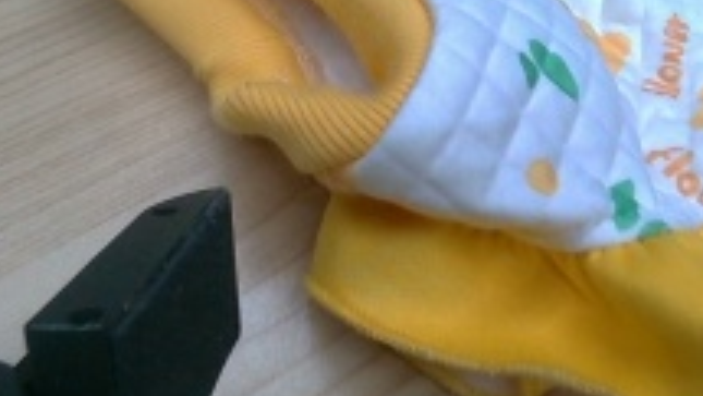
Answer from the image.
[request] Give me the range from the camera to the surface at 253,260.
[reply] around 15.1 cm
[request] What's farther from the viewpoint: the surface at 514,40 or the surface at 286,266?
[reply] the surface at 286,266
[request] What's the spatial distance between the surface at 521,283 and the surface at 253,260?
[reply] around 5.6 cm
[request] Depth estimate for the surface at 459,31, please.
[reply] around 12.6 cm
